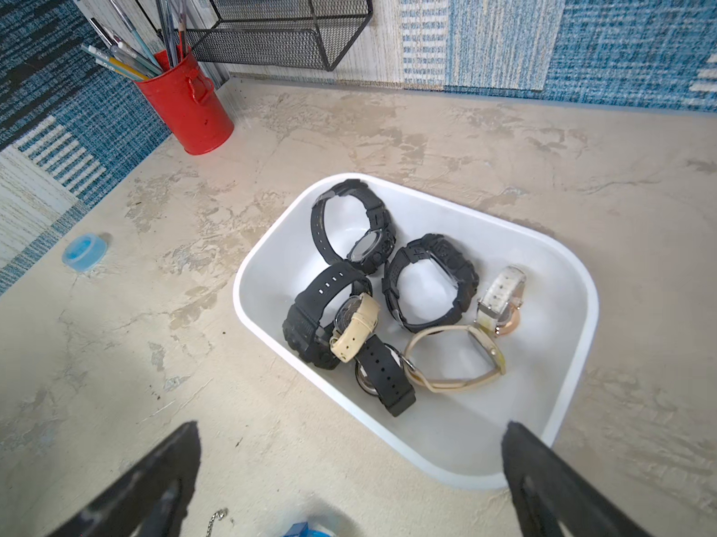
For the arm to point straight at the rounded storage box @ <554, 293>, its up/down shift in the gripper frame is 2.6 cm down.
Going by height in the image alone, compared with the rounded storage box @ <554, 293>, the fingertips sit lower.
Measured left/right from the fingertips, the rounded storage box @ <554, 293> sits 14.7 cm right.
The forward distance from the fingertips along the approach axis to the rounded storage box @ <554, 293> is 13.3 cm.
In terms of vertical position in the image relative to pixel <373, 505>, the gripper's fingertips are further up.
